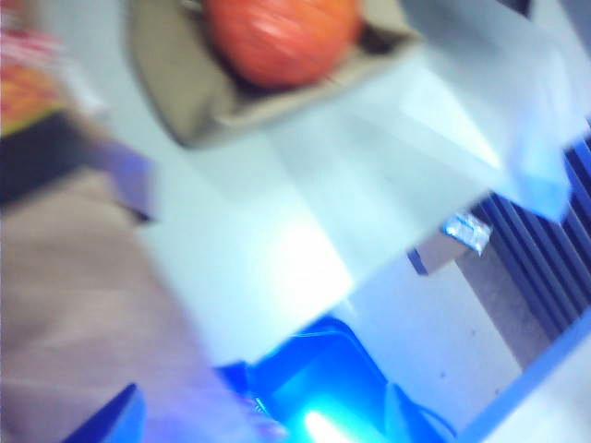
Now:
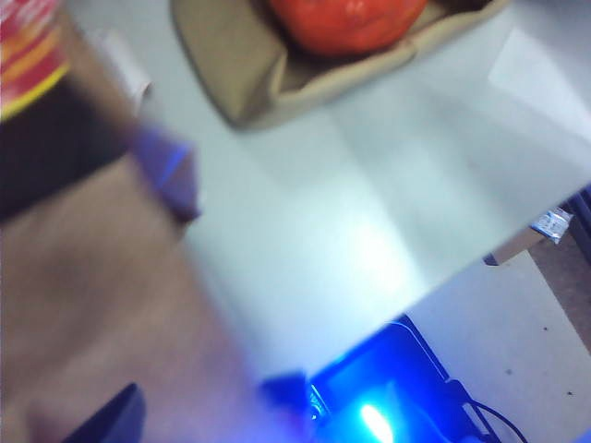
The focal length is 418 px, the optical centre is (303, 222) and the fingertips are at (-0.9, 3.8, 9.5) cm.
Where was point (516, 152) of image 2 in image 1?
[425, 170]
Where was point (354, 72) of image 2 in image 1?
[288, 102]
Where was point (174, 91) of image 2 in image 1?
[127, 114]
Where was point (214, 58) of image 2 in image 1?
[166, 86]
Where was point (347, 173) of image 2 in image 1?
[282, 187]
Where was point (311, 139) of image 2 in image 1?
[251, 157]
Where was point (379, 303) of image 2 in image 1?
[311, 297]
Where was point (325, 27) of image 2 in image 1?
[264, 65]
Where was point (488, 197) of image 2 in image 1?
[403, 206]
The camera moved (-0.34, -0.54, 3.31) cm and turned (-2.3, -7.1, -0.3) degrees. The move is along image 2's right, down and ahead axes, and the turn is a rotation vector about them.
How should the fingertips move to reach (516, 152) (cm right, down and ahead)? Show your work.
Same point in image 1: (425, 170)
Lens distortion: small
With the camera's turn undone = (425, 170) rotated by (2.3, 7.1, 0.3) degrees = (485, 151)
Shift in x = 485 - 516 = -31 px
Pixels from centre = 485 - 303 = 182 px
Depth = (focal length * move right - pixels from centre * move ahead) / shift = (418 * (-0.34) - 182 * 3.31) / (-31) = (-142.12 - 602.42) / (-31) = -744.54 / (-31) = 24.0 cm
Right of the camera = (x - centre x) * depth / focal length = (516 - 303) * 24.0 / 418 = 12.2 cm
Down from the camera = (y - centre y) * depth / focal length = (152 - 222) * 24.0 / 418 = -4.0 cm
From the fingertips = (right, down, depth) - fingertips = (12.2, -4.0, 24.0) - (-0.9, 3.8, 9.5) = (13.1, -7.8, 14.5) cm
Between the fingers? no
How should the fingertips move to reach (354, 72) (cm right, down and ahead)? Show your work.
Same point in image 1: (288, 102)
Lens distortion: small
With the camera's turn undone = (288, 102) rotated by (2.3, 7.1, 0.3) degrees = (341, 83)
Shift in x = 341 - 354 = -13 px
Pixels from centre = 341 - 303 = 38 px
Depth = (focal length * move right - pixels from centre * move ahead) / shift = (418 * (-0.34) - 38 * 3.31) / (-13) = (-142.12 - 125.78) / (-13) = -267.9 / (-13) = 20.6 cm
Right of the camera = (x - centre x) * depth / focal length = (354 - 303) * 20.6 / 418 = 2.5 cm
Down from the camera = (y - centre y) * depth / focal length = (72 - 222) * 20.6 / 418 = -7.4 cm
From the fingertips = (right, down, depth) - fingertips = (2.5, -7.4, 20.6) - (-0.9, 3.8, 9.5) = (3.4, -11.2, 11.1) cm
Between the fingers? no
